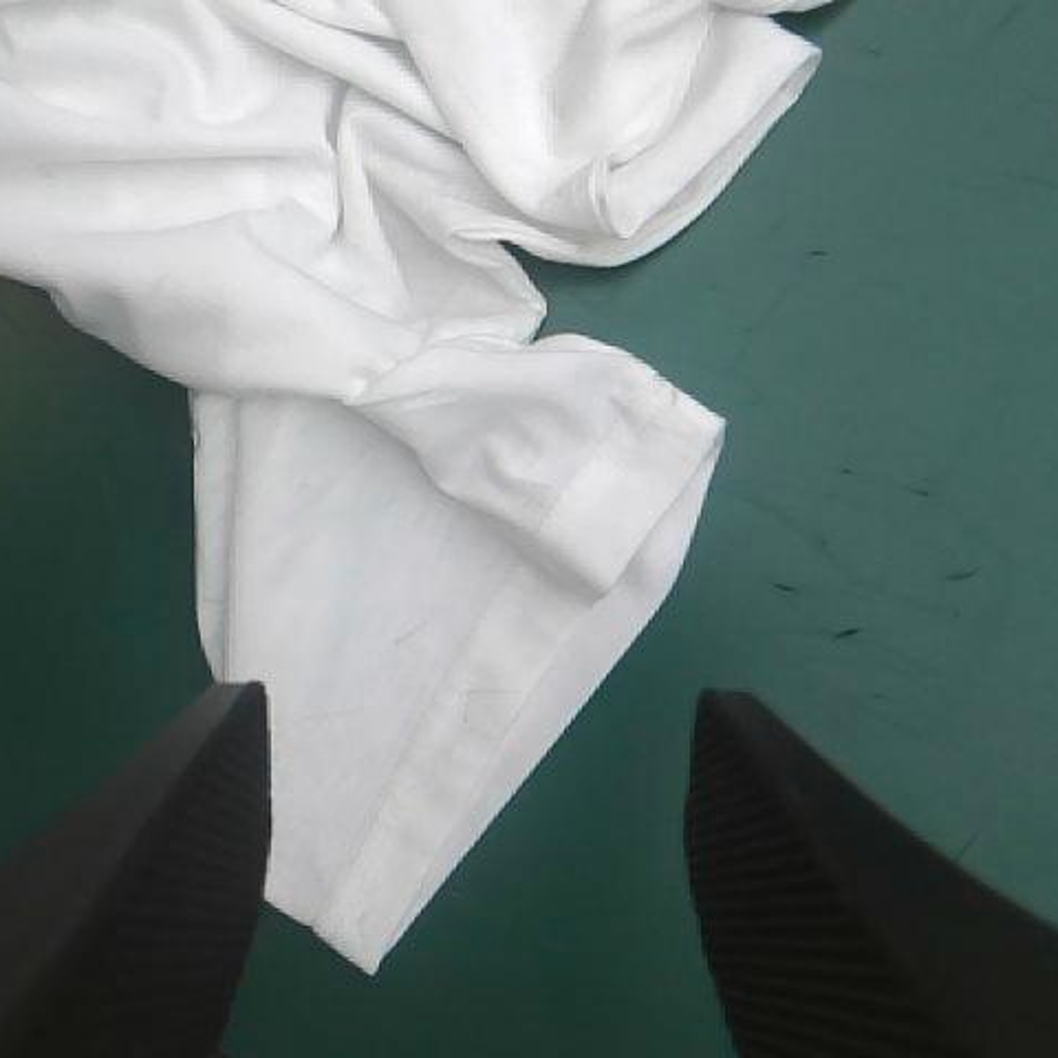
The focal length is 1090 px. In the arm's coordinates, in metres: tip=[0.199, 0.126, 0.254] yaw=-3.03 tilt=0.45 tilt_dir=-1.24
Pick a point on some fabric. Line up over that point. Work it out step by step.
Fabric: at (265, 197)
Spot straight below the gripper: (535, 648)
Offset right in the picture ≈ -0.076 m
Offset up in the picture ≈ 0.122 m
Picture right, in the arm's axes = (cos(yaw), sin(yaw)) = (cos(-3.03), sin(-3.03)) = (-0.994, -0.111)
Picture up, in the arm's axes = (-sin(yaw), cos(yaw)) = (0.111, -0.994)
Move = offset right × picture right + offset up × picture up = -0.076 × (-0.994, -0.111) + 0.122 × (0.111, -0.994) = (0.089, -0.113) m
Goal = tip + move = (0.199, 0.126) + (0.089, -0.113) = (0.288, 0.013) m
Distance to move = √(0.089² + (-0.113)²) = 0.144 m
Already lined up (within 0.02 m)? 0.144 ≥ 0.02, so no
